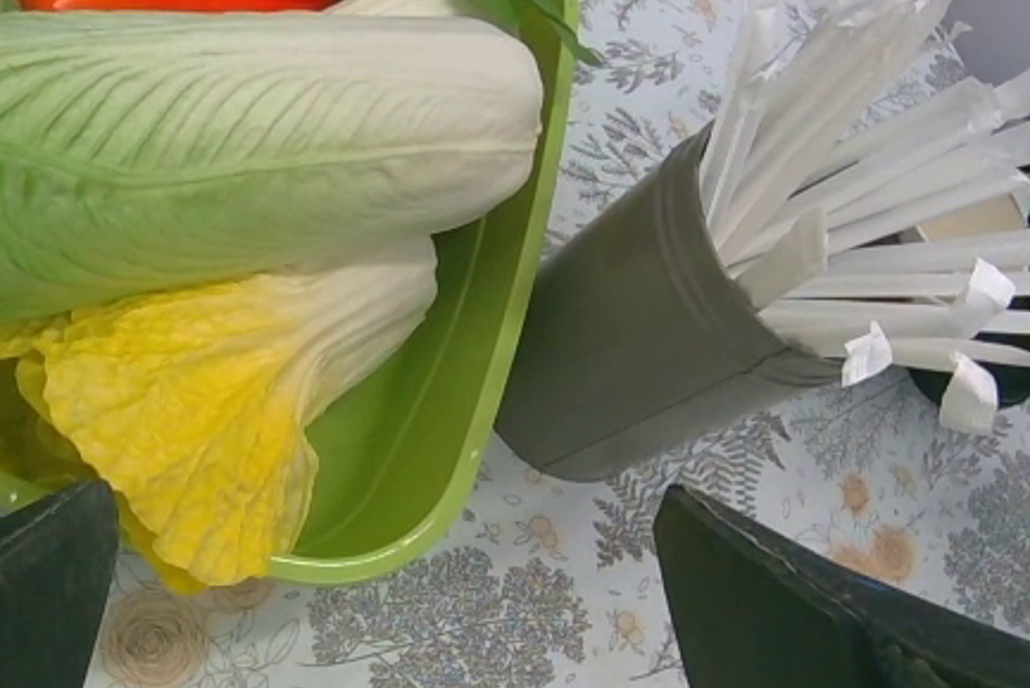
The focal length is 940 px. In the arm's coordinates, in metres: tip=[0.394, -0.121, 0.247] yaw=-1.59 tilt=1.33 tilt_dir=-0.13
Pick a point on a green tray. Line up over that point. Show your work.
Green tray: at (400, 443)
Going straight down, the gripper lands at: (136, 679)
Gap right in the image: about 0.088 m
Gap up in the image: about 0.095 m
Image right, in the arm's axes = (cos(yaw), sin(yaw)) = (cos(-1.59), sin(-1.59)) = (-0.019, -1.000)
Image up, in the arm's axes = (-sin(yaw), cos(yaw)) = (1.000, -0.019)
Move = gap right * image right + gap up * image up = 0.088 * (-0.019, -1.000) + 0.095 * (1.000, -0.019) = (0.093, -0.090) m
Target = tip + move = (0.394, -0.121) + (0.093, -0.090) = (0.487, -0.211) m
Distance to move = sqrt(0.093^2 + (-0.090)^2) = 0.129 m
Lined up before moving (within 0.02 m)? 0.129 >= 0.02, so no
